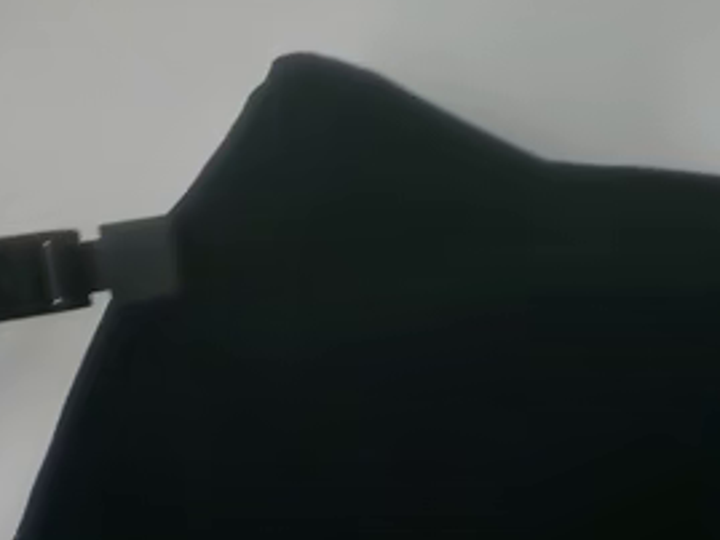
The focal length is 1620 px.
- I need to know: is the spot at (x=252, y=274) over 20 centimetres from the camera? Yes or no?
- yes
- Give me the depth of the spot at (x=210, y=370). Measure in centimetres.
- about 39.4 centimetres
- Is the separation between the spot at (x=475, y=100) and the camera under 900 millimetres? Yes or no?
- yes
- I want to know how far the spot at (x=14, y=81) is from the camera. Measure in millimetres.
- about 608 millimetres
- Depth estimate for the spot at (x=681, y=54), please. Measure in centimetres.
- about 40.3 centimetres
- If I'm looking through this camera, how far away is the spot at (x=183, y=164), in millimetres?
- about 505 millimetres
